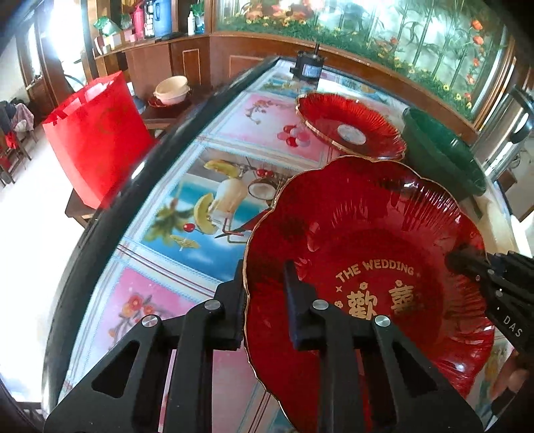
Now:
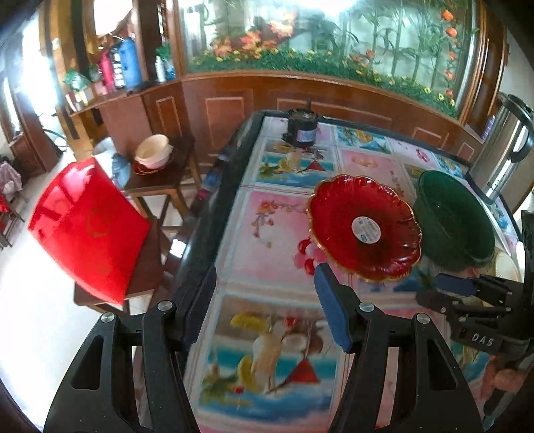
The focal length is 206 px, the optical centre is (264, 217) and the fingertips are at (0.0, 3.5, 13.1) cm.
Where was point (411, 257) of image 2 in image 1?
[393, 157]
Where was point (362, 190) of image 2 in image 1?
[351, 107]
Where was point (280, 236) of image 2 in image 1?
[270, 120]
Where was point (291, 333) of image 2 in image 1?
[261, 182]
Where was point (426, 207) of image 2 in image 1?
[414, 130]
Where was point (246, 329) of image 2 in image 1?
[216, 172]
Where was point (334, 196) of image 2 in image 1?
[324, 103]
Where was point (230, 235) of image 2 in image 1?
[225, 113]
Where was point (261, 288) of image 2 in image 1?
[242, 145]
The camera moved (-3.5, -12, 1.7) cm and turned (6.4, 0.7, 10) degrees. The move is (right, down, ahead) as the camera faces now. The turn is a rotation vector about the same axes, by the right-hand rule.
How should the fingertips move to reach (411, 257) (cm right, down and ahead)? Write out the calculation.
In image 1: (393, 157)
Lens distortion: too large to triangulate
Depth by eye: about 19.7 cm
Right of the camera: about 17.4 cm
Down from the camera: about 4.7 cm
From the fingertips = (right, down, depth) - fingertips = (17.4, 4.7, 19.7) - (0.0, 3.5, 13.1) = (17.4, 1.2, 6.6) cm
Between the fingers? no
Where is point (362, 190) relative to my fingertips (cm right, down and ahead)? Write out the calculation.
In image 1: (351, 107)
Lens distortion: too large to triangulate
Depth by eye: about 26.7 cm
Right of the camera: about 13.8 cm
Down from the camera: about -3.9 cm
From the fingertips = (right, down, depth) - fingertips = (13.8, -3.9, 26.7) - (0.0, 3.5, 13.1) = (13.8, -7.4, 13.6) cm
Between the fingers? no
